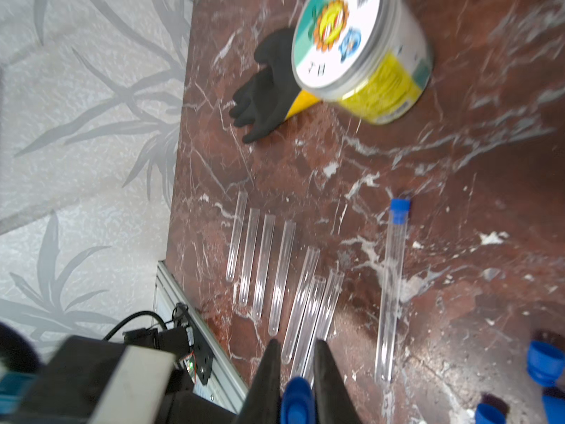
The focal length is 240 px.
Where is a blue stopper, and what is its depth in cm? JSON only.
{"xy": [547, 359], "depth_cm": 13.8}
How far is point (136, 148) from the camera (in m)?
0.644
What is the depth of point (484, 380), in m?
0.169
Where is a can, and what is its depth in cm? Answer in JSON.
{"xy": [361, 50], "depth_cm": 15.0}
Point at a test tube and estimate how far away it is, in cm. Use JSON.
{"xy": [391, 276], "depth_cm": 21.6}
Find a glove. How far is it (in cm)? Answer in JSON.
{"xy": [271, 98], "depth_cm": 32.8}
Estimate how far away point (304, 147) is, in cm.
30.3
